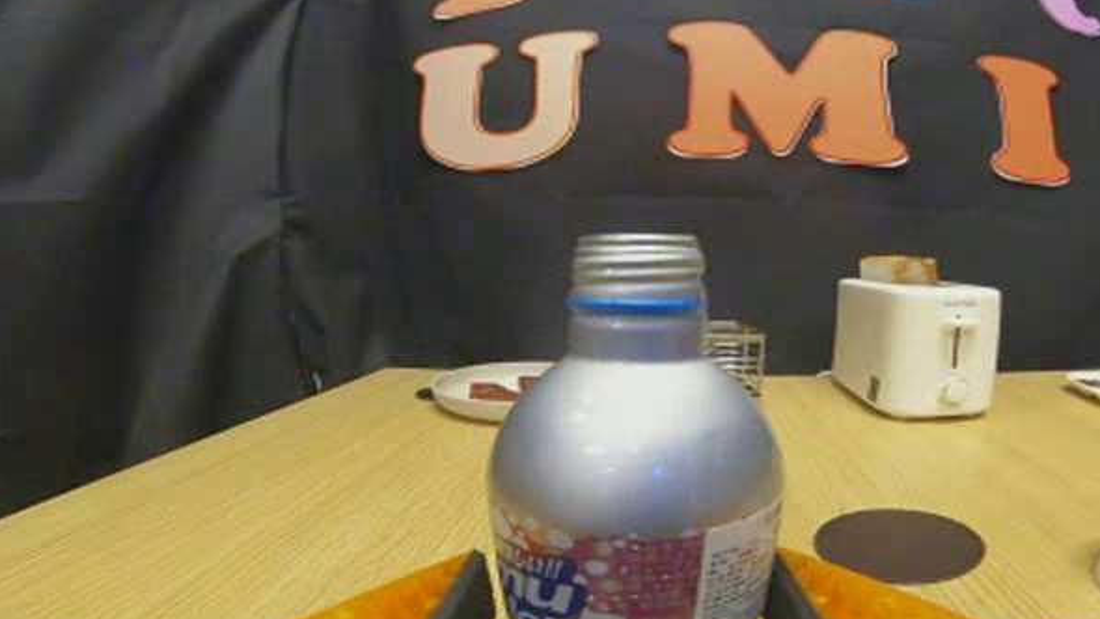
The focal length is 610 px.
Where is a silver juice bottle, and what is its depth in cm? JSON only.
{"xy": [632, 532], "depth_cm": 11.5}
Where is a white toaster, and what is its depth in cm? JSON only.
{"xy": [914, 345], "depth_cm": 50.0}
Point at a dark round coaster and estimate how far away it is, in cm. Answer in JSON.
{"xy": [899, 547], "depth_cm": 28.8}
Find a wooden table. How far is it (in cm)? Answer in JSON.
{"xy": [237, 513], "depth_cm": 33.9}
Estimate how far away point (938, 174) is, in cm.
73.8
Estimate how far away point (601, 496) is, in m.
0.116
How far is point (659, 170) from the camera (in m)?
0.813
